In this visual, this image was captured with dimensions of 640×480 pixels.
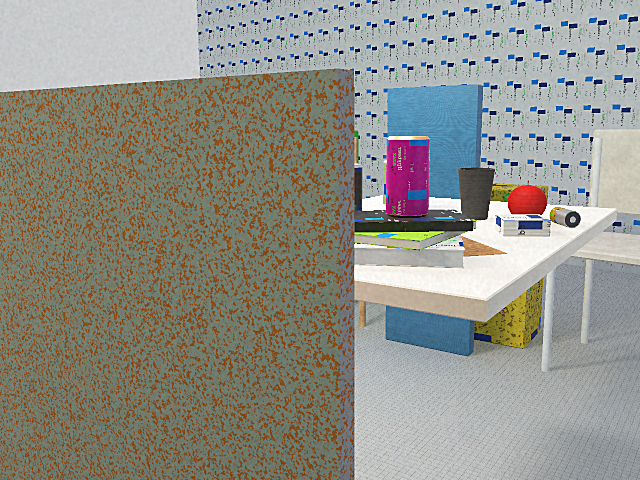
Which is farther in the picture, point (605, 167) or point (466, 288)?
point (605, 167)

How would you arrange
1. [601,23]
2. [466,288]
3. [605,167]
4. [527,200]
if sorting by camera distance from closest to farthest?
[466,288], [527,200], [605,167], [601,23]

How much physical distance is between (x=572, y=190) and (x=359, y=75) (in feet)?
6.094

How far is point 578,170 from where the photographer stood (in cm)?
375.0

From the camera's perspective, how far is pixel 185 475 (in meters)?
0.535

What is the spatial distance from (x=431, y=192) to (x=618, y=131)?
2.383 feet

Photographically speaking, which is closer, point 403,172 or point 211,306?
point 211,306

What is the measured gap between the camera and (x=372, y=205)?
1.510m

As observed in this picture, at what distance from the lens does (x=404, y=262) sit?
0.860 metres

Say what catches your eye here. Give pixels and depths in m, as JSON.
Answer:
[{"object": "book", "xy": [411, 224], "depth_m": 0.904}, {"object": "cup", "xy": [475, 191], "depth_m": 1.246}]

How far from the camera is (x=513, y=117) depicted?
13.061 ft

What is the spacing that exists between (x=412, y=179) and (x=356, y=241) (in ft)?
0.418

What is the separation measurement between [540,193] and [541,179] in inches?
113.08

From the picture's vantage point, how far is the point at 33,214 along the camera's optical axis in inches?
23.75

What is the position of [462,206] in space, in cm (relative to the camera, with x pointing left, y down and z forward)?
(-29.5, -6.9, 127.6)

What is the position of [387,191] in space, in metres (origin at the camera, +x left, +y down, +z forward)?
(-0.104, -0.075, 0.948)

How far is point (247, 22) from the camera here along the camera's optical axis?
5536mm

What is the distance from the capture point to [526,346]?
2467 mm
